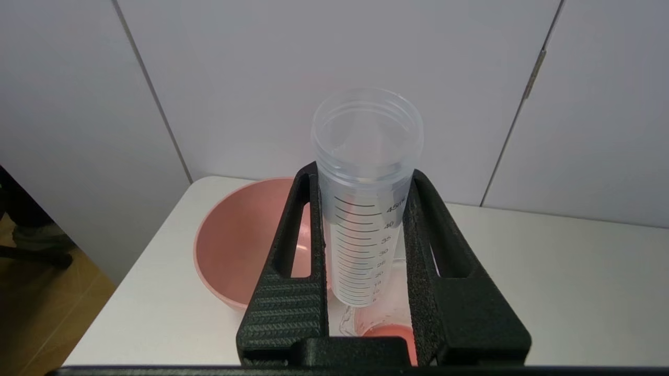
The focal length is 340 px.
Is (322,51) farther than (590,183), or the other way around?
(590,183)

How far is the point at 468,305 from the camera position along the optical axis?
0.231 feet

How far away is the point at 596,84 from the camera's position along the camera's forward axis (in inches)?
11.77

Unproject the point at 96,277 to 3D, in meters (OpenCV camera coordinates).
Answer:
(-0.829, 0.323, 1.179)

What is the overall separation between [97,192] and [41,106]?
179 millimetres

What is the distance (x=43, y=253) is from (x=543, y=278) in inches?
58.55

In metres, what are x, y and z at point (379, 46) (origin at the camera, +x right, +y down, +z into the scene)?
(0.045, -0.129, 0.313)

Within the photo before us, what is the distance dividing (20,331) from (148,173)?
1004mm

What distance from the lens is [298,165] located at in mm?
441

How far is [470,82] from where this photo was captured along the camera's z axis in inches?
12.59

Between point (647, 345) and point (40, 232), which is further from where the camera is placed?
point (40, 232)

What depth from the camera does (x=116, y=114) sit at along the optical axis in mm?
436

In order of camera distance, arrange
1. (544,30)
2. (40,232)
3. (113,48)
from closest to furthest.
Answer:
(544,30), (113,48), (40,232)

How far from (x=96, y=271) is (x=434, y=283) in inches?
56.83

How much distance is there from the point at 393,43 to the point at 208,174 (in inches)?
12.45

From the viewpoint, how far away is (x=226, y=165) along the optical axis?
18.37 inches

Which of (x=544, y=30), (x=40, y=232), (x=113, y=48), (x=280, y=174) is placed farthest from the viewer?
(x=40, y=232)

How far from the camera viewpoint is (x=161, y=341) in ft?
1.064

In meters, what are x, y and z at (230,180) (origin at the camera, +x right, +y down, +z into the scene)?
(-0.144, -0.007, 0.481)

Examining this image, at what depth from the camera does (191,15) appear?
32.5 centimetres

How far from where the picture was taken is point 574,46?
0.923ft

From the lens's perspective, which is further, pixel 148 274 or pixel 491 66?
pixel 148 274

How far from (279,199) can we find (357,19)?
0.644ft
